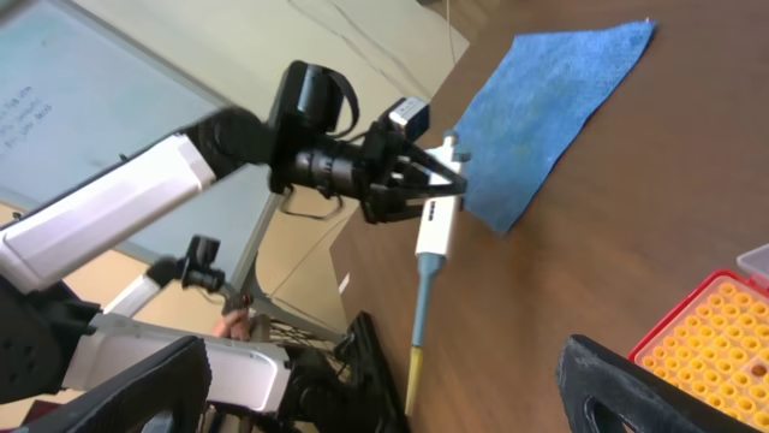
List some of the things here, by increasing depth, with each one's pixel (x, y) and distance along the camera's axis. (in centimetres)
1. yellow pipette tip box: [713, 347], 22.9 cm
2. blue cloth: [540, 98], 57.9 cm
3. whiteboard: [77, 95], 125.7 cm

